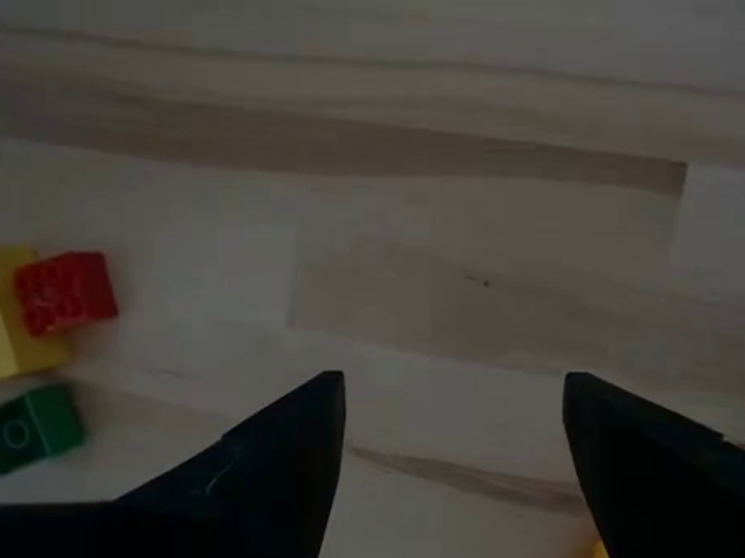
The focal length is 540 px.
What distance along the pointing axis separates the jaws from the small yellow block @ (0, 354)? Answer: 11.3 centimeters
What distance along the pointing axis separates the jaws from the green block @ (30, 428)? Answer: 11.0 centimeters
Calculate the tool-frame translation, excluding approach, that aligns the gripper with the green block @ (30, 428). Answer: left: 18.3 centimeters, then down: 8.4 centimeters
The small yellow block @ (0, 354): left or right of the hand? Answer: left
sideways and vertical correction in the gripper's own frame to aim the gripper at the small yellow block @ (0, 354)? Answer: left: 18.9 centimeters, then down: 4.8 centimeters
